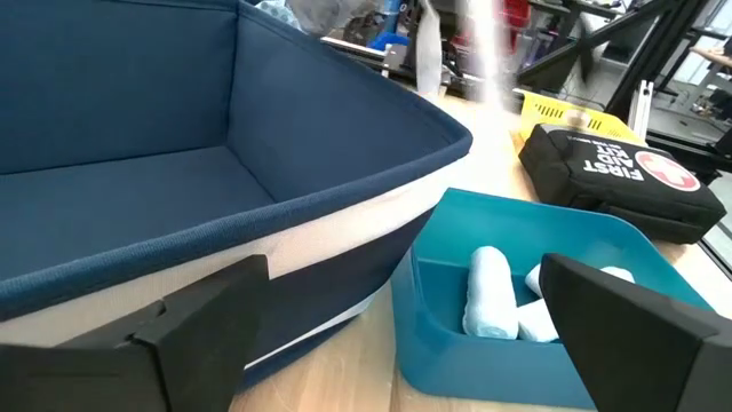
The depth of the surface at [368, 262] is 15.8cm.
The surface at [612, 203] is at a depth of 36.3cm.
Measured in 3D, the distance from the surface at [402, 229] to the surface at [81, 95] is 27.6cm.
A straight line from the surface at [304, 89] to the surface at [569, 17] would be 371.3cm long.
Relative to the camera, the surface at [692, 101] sits at a depth of 385.8cm.
From the look of it, the surface at [304, 89] is 25.9cm from the camera.
